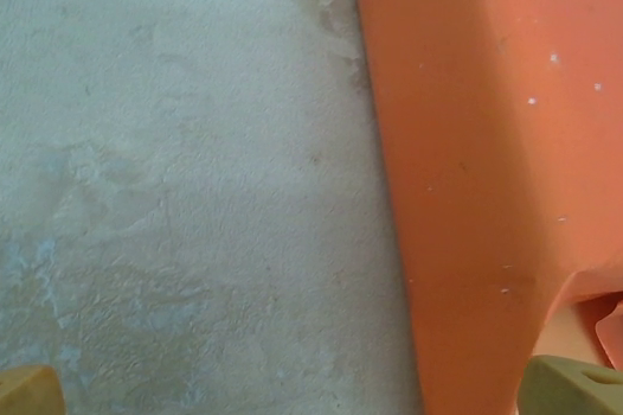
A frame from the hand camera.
Gripper needs to go left or right to reach the orange package seen at (516, 43)?
right
